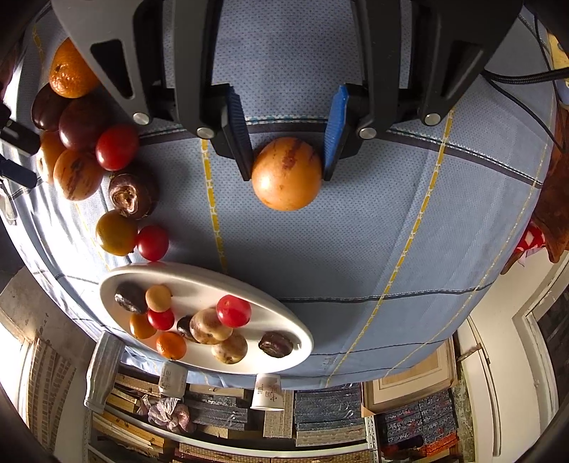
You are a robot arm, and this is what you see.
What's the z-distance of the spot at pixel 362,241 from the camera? approx. 6.5 in
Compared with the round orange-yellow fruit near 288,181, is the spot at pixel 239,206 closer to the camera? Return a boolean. false
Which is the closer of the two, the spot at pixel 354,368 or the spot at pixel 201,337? the spot at pixel 201,337
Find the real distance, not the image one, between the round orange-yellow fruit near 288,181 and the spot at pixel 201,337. approx. 7.1 in
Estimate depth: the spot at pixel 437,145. approx. 4.6 in
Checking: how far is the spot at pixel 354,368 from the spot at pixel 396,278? approx. 12.5 in
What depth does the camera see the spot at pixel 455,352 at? approx. 36.2 in
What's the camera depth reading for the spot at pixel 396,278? approx. 7.7 in
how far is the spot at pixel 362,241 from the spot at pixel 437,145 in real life approx. 3.7 in
